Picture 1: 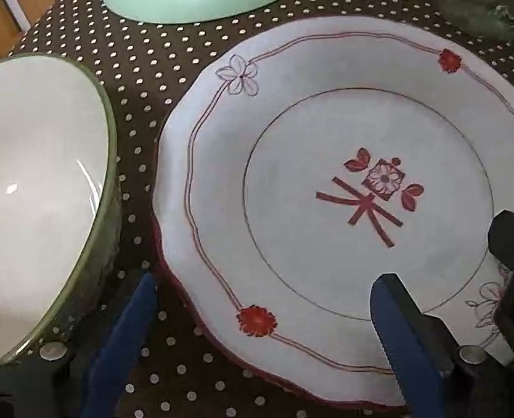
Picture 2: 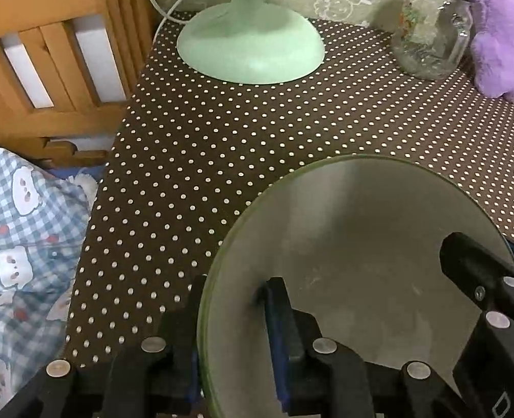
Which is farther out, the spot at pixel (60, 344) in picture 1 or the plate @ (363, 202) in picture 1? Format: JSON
{"answer": "plate @ (363, 202) in picture 1"}
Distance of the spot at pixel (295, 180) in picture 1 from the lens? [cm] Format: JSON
{"answer_cm": 16.2}
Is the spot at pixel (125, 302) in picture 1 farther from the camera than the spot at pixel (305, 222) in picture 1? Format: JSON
{"answer": false}
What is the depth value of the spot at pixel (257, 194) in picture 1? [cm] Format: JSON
{"answer_cm": 15.9}
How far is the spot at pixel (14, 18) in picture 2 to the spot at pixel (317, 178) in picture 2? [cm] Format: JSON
{"answer_cm": 50.7}
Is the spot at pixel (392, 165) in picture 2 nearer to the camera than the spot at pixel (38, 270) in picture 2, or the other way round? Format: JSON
{"answer": "spot at pixel (392, 165) in picture 2"}
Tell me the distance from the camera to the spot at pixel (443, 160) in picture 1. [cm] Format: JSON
{"answer_cm": 16.0}
